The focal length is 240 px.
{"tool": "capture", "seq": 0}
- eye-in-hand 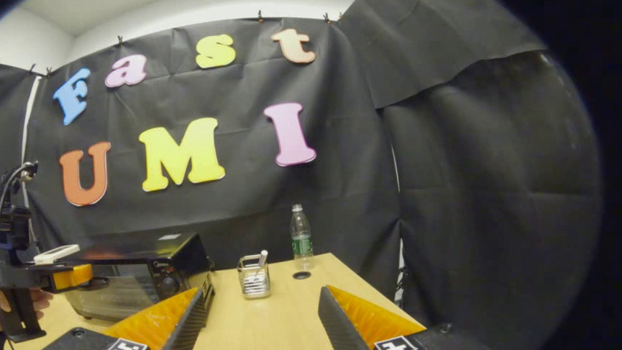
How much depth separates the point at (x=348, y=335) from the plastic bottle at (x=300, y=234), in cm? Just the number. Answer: 58.1
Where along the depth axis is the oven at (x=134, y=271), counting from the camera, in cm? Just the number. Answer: 29.7
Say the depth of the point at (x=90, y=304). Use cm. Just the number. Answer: 24.7
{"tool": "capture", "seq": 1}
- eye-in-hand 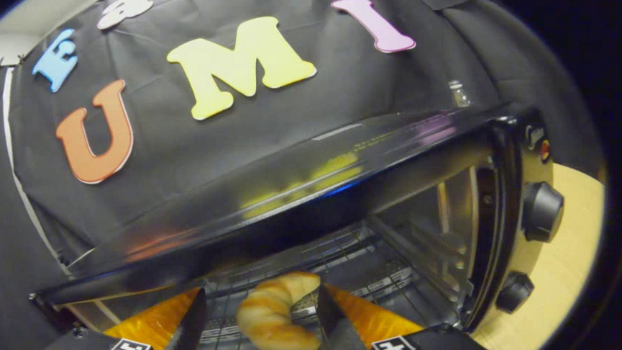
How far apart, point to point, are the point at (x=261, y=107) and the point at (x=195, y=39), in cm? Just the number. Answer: 34.1
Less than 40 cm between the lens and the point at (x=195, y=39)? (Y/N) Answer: N
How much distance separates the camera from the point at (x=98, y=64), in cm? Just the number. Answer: 41.7
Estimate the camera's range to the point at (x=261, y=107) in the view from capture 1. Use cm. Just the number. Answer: 55.4
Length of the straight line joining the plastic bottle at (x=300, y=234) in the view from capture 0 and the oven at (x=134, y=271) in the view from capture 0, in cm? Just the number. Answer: 46.8
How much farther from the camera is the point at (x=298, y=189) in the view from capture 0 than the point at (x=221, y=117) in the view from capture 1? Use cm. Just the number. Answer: 39.2
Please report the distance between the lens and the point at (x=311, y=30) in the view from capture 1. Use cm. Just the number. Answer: 57.0
